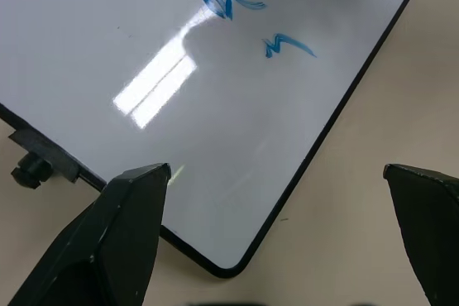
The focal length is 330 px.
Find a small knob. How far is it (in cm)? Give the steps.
Position in the image: (29, 170)
Endpoints: (19, 184), (43, 160)
Size in the image = √((43 - 19)² + (184 - 160)²) = 34 px
Physical size ≈ 1.4 cm
Depth = focal length · physical size / size in the image = 330 · 1.4 / 34 = 13.6 cm
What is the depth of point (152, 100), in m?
0.17
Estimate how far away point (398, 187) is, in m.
0.10
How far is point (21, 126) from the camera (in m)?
0.14
